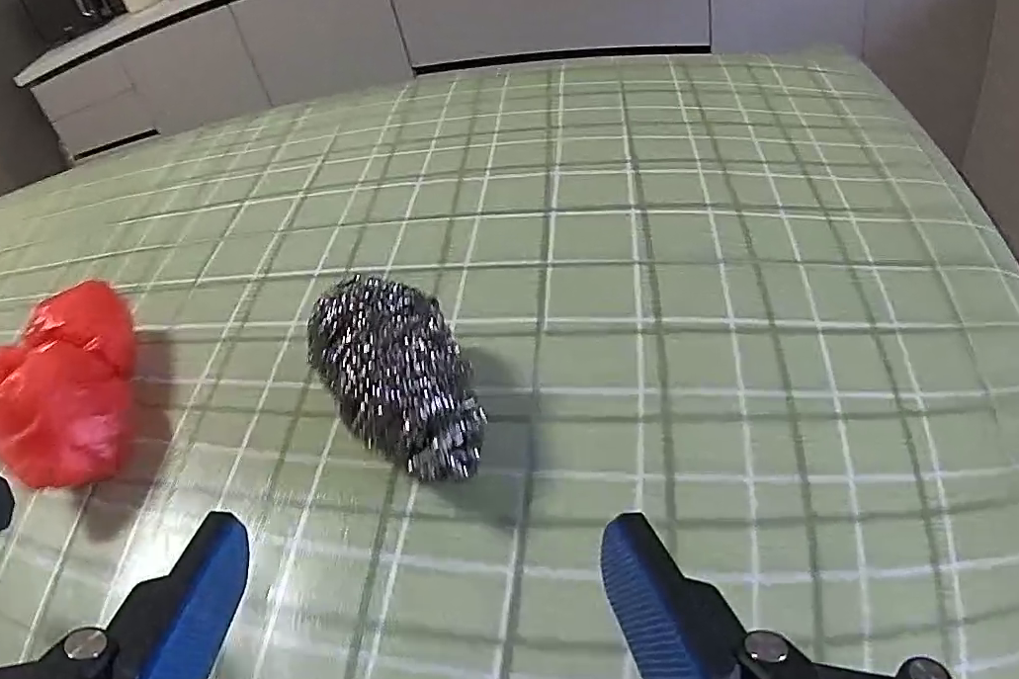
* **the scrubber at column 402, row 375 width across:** 0.04 meters
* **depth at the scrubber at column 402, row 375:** 0.18 meters
